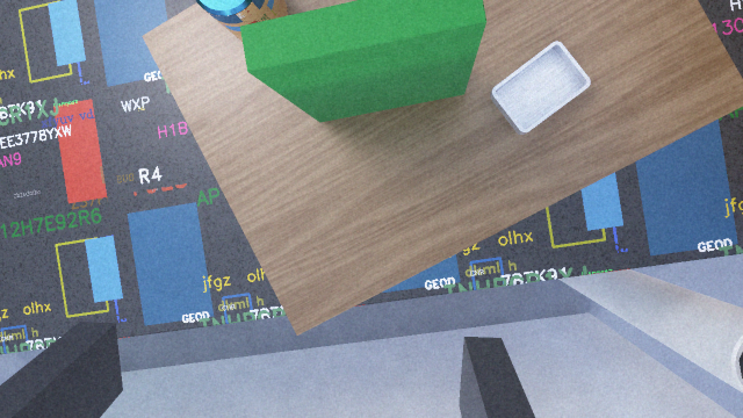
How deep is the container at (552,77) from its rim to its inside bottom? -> about 0.02 m
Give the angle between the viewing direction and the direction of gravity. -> about 7°
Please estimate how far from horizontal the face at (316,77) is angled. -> about 90°
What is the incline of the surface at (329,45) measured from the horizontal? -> about 0°
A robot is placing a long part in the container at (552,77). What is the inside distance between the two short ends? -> about 0.09 m
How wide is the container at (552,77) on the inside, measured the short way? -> about 0.06 m
